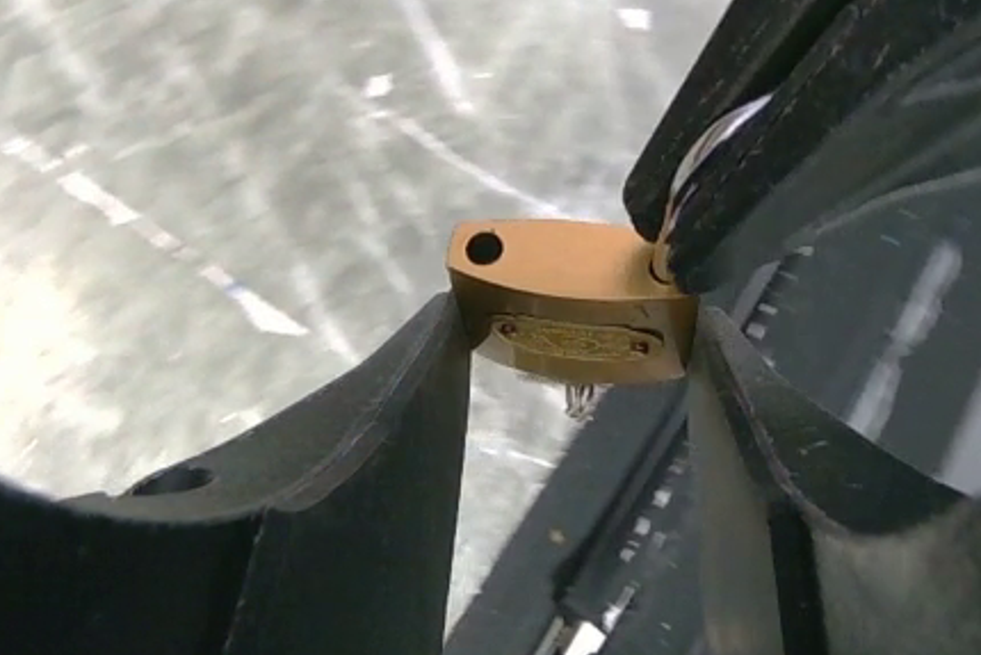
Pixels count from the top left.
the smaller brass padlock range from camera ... 128 mm
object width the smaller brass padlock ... 36 mm
